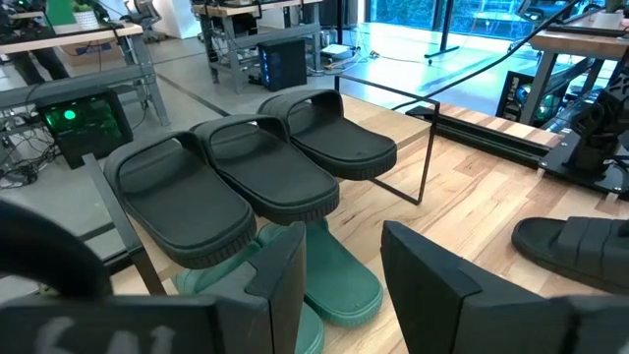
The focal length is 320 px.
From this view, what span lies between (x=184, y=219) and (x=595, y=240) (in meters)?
0.465

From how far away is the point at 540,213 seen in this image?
1.678 ft

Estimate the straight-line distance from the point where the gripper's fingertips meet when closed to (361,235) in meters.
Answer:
0.389

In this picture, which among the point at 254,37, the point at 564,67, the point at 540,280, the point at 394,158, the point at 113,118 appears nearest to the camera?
the point at 394,158

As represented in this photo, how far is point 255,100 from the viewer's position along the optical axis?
3289 mm

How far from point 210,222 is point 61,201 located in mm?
2337

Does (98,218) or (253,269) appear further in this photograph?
(98,218)

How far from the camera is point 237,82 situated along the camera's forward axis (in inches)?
135.56

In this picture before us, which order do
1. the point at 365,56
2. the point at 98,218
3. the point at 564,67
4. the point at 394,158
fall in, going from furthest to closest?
the point at 365,56 > the point at 564,67 > the point at 98,218 > the point at 394,158

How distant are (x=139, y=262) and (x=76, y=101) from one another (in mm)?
2610

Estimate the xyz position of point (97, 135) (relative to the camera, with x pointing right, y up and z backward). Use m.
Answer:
(-1.646, 0.339, -2.372)

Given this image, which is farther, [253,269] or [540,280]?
[540,280]

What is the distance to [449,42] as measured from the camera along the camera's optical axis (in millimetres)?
4523

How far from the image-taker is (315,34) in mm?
3607

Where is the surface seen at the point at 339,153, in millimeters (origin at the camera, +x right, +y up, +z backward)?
(24, 28, -341)

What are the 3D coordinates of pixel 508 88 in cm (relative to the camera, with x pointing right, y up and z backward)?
(144.2, 69.3, -237.1)

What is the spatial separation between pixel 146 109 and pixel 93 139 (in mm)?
743

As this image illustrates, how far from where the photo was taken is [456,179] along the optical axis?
60.2cm

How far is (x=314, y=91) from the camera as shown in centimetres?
40.5

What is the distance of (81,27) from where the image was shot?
2310mm

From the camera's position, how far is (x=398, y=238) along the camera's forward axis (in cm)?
8.8

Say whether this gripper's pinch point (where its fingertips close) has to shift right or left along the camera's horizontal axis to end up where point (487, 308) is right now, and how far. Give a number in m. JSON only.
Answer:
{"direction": "right", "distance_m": 0.018}

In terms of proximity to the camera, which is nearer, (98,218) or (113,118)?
(98,218)

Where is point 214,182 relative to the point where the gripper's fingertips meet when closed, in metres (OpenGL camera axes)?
(-0.107, 0.017, -0.194)

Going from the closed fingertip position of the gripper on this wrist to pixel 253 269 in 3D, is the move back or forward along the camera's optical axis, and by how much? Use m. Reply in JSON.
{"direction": "back", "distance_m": 0.039}

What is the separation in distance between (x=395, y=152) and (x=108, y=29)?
9.118 ft

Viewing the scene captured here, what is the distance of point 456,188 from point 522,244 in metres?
0.167
